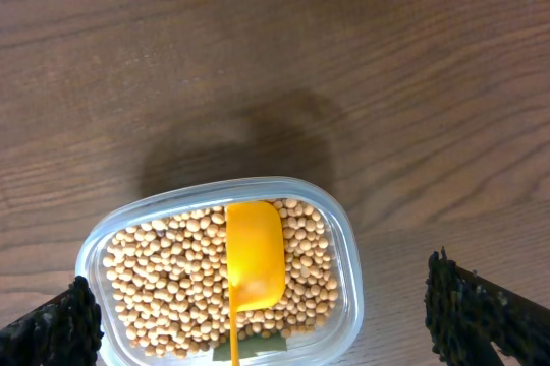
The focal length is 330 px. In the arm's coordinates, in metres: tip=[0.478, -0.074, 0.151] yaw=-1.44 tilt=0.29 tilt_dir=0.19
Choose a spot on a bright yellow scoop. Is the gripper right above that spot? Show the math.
Bright yellow scoop: pixel (256, 240)
Spot straight below the gripper: (253, 218)
Gap right in the picture ≈ 0.002 m
Gap up in the picture ≈ -0.012 m
Picture right, in the arm's axes = (cos(yaw), sin(yaw)) = (cos(-1.44), sin(-1.44)) = (0.130, -0.991)
Picture up, in the arm's axes = (-sin(yaw), cos(yaw)) = (0.991, 0.130)
Move = gap right * picture right + gap up * picture up = 0.002 * (0.130, -0.991) + (-0.012) * (0.991, 0.130) = (-0.012, -0.004) m
Target = tip + move = (0.478, -0.074) + (-0.012, -0.004) = (0.466, -0.078) m
Distance to move = sqrt((-0.012)^2 + (-0.004)^2) = 0.013 m
Lined up (within 0.02 m)? 0.013 < 0.02, so yes
